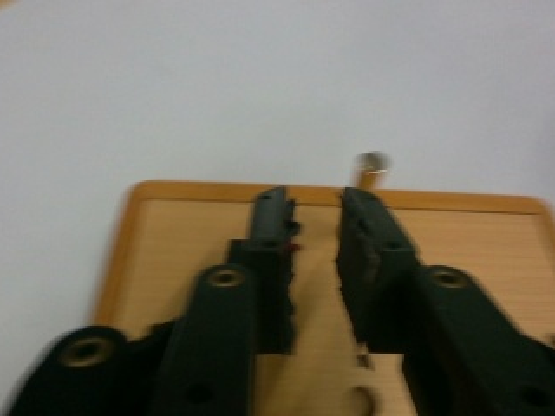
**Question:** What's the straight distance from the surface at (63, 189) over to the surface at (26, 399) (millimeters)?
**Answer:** 143mm

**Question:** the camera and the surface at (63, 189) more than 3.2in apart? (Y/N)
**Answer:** Y

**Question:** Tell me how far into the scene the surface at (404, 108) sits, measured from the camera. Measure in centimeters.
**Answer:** 21cm

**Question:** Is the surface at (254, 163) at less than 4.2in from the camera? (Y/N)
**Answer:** N

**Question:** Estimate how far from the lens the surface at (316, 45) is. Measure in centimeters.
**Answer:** 24cm

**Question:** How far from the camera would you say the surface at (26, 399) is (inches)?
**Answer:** 2in

